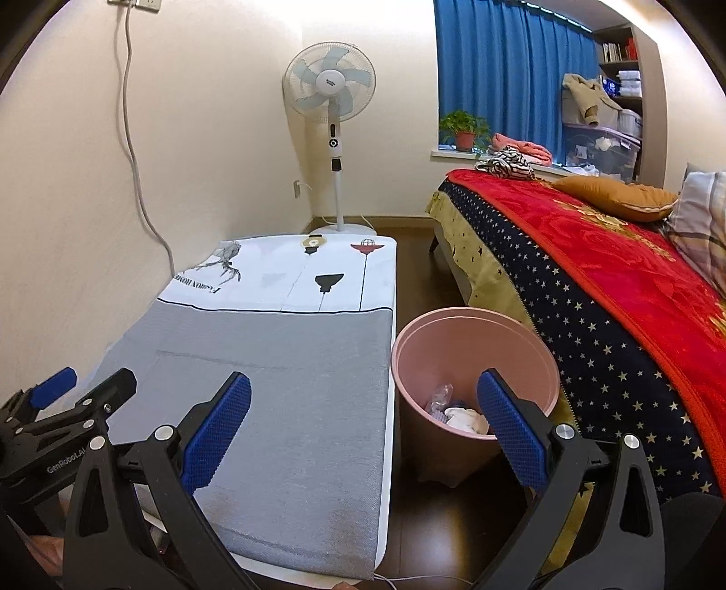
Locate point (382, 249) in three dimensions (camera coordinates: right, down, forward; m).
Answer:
(0.046, -0.111, 0.627)

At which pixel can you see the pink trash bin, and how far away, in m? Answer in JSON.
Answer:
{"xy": [472, 345], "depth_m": 0.460}

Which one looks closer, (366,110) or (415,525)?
(415,525)

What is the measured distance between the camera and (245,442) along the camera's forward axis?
0.815 ft

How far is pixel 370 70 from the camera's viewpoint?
3.205ft

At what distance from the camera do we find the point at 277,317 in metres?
0.438

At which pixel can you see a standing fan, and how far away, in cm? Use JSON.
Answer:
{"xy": [330, 91], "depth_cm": 100.1}

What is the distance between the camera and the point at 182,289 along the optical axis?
0.496m

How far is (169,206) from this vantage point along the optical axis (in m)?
0.475

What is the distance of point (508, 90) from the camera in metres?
1.554

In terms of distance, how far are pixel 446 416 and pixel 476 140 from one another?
6.196ft

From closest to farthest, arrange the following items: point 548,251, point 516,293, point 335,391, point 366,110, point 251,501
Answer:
point 251,501 → point 335,391 → point 548,251 → point 516,293 → point 366,110

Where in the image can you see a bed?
(603,272)

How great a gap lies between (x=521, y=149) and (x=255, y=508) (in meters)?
2.005

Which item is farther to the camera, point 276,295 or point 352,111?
point 352,111

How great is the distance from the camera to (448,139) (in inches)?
64.46

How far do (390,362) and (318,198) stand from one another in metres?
1.492

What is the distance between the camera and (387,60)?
3.705 ft

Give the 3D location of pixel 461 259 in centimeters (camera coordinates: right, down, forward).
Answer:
(29.9, -11.7, 80.2)

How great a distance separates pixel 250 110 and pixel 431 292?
39.69 inches
